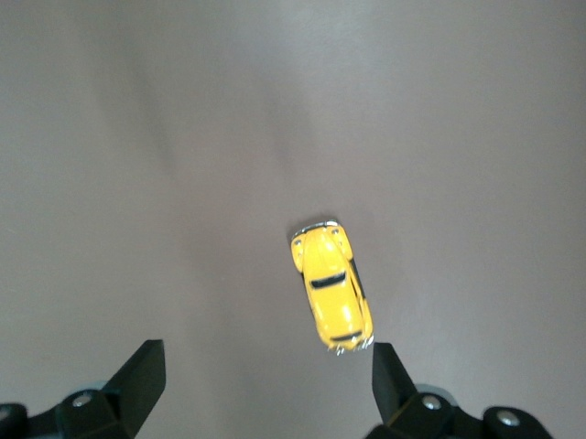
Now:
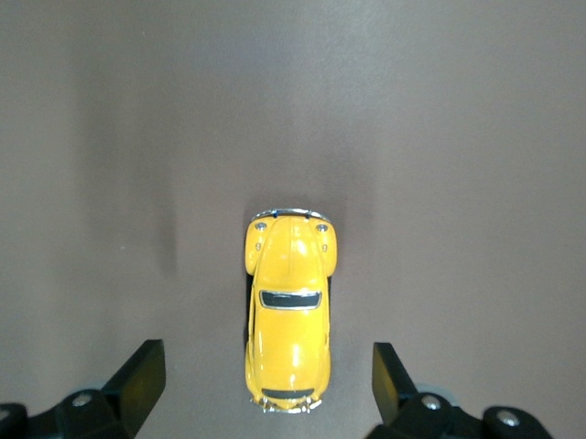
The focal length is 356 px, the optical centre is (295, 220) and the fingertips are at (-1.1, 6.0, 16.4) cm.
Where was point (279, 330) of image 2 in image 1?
[328, 301]
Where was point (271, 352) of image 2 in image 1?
[328, 315]
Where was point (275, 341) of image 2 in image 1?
[328, 308]
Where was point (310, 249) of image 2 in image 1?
[331, 246]
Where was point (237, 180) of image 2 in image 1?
[276, 218]
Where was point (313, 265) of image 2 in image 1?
[336, 256]
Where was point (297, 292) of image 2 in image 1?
[331, 275]
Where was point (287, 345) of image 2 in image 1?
[337, 308]
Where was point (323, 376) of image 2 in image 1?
[367, 320]
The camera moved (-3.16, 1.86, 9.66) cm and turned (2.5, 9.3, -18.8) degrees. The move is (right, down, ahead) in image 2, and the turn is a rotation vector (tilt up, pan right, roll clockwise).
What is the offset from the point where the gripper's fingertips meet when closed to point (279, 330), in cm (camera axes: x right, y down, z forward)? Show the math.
Same point in image 1: (328, 301)
Lens distortion: small
Corrected for the turn = (328, 301) rotated by (-2.5, -9.3, 18.8) degrees = (240, 315)
Shift in x = 240 - 279 = -39 px
Pixels from centre = 240 - 295 = -55 px
Depth = (focal length × move right - pixels from centre × move ahead) / shift = (356 × (-3.16) - (-55) × 9.66) / (-39) = (-1124.96 - (-531.3)) / (-39) = -593.66 / (-39) = 15.2 cm
Right of the camera = (x - centre x) × depth / focal length = (279 - 295) × 15.2 / 356 = -0.7 cm
Down from the camera = (y - centre y) × depth / focal length = (330 - 220) × 15.2 / 356 = 4.7 cm
Offset = (right, down, depth) - fingertips = (-0.7, 4.7, 15.2) - (-1.1, 6.0, 16.4) = (0.4, -1.3, -1.2) cm
Is that point where the fingertips would close? maybe
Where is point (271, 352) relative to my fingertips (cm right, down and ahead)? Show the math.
Same point in image 1: (328, 315)
Lens distortion: small
Corrected for the turn = (328, 315) rotated by (-2.5, -9.3, 18.8) degrees = (236, 328)
Shift in x = 236 - 271 = -35 px
Pixels from centre = 236 - 295 = -59 px
Depth = (focal length × move right - pixels from centre × move ahead) / shift = (356 × (-3.16) - (-59) × 9.66) / (-35) = (-1124.96 - (-569.94)) / (-35) = -555.02 / (-35) = 15.9 cm
Right of the camera = (x - centre x) × depth / focal length = (271 - 295) × 15.9 / 356 = -1.1 cm
Down from the camera = (y - centre y) × depth / focal length = (352 - 220) × 15.9 / 356 = 5.9 cm
Offset = (right, down, depth) - fingertips = (-1.1, 5.9, 15.9) - (-1.1, 6.0, 16.4) = (0.0, -0.1, -0.5) cm
Is that point where the fingertips would close? yes
